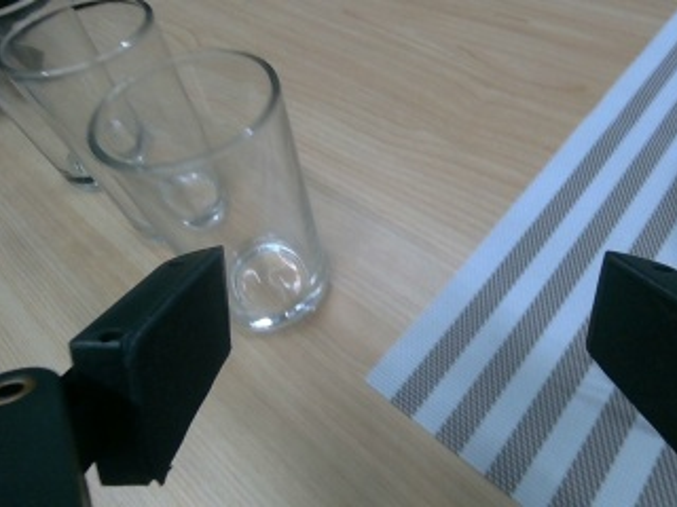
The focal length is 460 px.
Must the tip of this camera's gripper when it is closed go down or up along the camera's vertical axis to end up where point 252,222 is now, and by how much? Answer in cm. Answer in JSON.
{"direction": "up", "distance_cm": 1.9}

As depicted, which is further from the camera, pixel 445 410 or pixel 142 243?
pixel 142 243

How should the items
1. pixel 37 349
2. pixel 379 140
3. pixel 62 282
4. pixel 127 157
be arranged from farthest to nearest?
pixel 379 140, pixel 62 282, pixel 37 349, pixel 127 157

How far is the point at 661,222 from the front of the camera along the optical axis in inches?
8.74

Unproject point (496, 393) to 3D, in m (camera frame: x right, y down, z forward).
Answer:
(0.065, 0.058, 0.186)

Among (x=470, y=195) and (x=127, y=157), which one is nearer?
(x=127, y=157)

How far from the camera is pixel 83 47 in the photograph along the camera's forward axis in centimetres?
22.0

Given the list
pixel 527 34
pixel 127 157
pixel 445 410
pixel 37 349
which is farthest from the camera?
pixel 527 34

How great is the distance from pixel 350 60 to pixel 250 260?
0.238 metres

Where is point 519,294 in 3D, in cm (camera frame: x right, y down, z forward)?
(8.5, 1.9, 21.1)

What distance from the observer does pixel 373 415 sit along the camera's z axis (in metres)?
0.189

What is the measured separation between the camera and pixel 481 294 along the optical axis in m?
0.214

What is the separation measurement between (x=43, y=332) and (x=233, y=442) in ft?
0.404

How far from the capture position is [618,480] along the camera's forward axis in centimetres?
16.0

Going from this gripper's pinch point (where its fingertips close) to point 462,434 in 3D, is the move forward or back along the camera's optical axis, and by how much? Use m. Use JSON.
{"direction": "forward", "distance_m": 0.067}

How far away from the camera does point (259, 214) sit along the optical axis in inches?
6.12

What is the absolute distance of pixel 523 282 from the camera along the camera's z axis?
21.5cm

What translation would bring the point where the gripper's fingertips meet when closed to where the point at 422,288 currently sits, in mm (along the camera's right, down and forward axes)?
(26, 8, 109)

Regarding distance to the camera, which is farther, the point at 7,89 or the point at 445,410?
the point at 7,89

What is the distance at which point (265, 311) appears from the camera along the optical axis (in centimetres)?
19.9

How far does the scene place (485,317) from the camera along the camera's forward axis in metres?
0.206

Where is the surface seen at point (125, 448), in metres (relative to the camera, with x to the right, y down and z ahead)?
(-0.031, 0.028, 0.068)

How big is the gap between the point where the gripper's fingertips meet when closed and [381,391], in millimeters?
96

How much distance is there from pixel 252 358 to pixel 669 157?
0.817 feet

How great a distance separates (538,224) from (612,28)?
0.206 m

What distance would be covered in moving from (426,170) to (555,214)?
76 mm

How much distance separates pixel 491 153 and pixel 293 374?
172 millimetres
